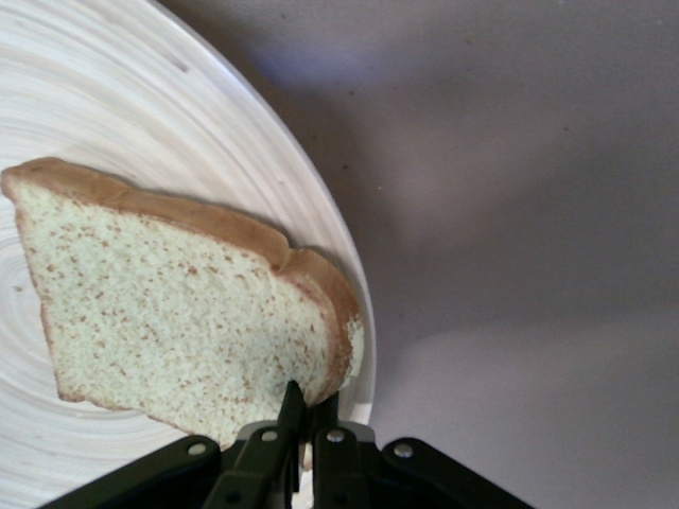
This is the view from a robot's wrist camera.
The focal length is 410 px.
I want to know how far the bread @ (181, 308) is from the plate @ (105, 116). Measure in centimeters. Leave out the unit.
7.1
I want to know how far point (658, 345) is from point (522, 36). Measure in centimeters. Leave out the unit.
16.2
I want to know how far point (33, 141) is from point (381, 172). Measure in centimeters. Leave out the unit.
13.1
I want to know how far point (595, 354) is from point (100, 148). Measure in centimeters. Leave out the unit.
23.9
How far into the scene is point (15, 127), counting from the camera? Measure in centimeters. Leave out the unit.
14.6
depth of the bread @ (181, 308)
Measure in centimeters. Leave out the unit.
14.3
